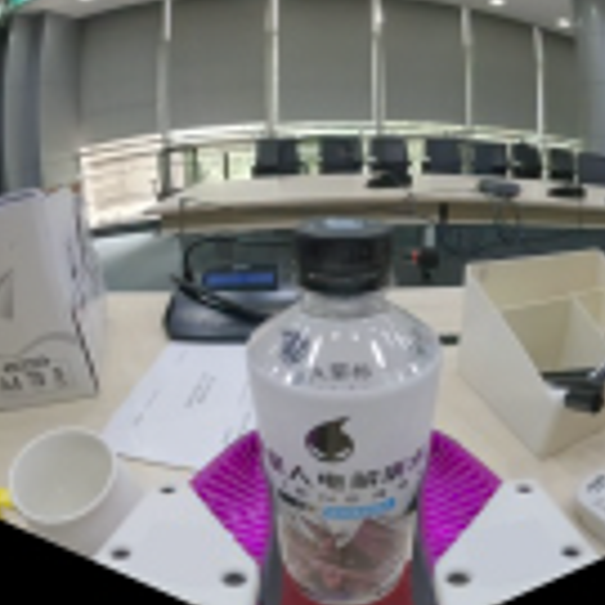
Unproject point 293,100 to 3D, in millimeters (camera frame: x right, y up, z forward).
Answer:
(-166, 2495, 4427)

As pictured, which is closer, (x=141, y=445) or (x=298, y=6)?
(x=141, y=445)

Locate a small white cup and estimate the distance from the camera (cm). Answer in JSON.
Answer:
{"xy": [60, 472], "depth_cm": 20.6}

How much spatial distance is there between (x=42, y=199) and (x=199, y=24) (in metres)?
5.02

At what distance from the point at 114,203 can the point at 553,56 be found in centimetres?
686.5

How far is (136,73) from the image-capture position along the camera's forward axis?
158.85 inches

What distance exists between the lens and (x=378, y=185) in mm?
1719

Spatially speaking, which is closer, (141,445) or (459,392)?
(141,445)

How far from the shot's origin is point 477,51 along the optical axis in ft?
13.88

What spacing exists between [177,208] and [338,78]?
3.78 meters

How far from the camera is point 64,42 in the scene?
3.33 meters

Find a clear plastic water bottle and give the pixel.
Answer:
(342, 419)

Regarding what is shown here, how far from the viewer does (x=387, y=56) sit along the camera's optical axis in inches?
167.38

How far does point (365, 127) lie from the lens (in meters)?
4.64

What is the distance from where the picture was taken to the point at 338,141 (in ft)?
14.04

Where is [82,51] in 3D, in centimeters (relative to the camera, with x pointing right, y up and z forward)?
(-309.3, 322.5, 376.0)

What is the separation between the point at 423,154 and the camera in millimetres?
4799

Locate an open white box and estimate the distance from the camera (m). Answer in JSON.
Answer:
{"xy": [553, 333], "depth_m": 0.336}

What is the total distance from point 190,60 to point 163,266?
2.85 m

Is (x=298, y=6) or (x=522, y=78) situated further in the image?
(x=522, y=78)

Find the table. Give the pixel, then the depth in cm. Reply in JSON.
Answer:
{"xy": [141, 333], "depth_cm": 52.1}
